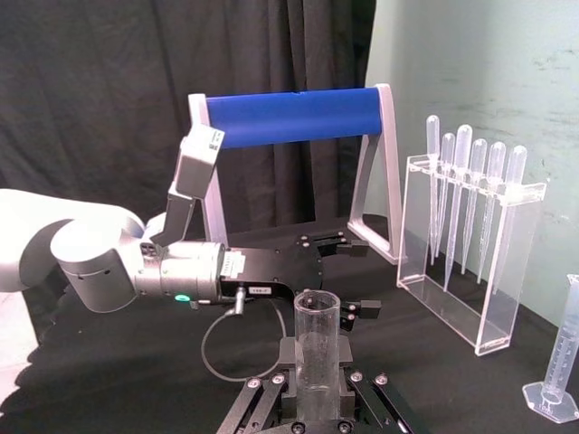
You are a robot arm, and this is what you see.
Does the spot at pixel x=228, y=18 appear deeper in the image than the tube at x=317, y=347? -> Yes.
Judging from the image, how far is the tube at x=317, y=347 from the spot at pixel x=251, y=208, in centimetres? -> I get 99.3 cm.
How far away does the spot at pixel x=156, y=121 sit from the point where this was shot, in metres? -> Somewhere near 1.081 m.
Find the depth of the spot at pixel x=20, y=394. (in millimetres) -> 372 mm from the camera.
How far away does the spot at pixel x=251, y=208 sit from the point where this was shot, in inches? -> Around 44.1 in.
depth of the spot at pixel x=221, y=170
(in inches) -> 44.0 in, roughly.
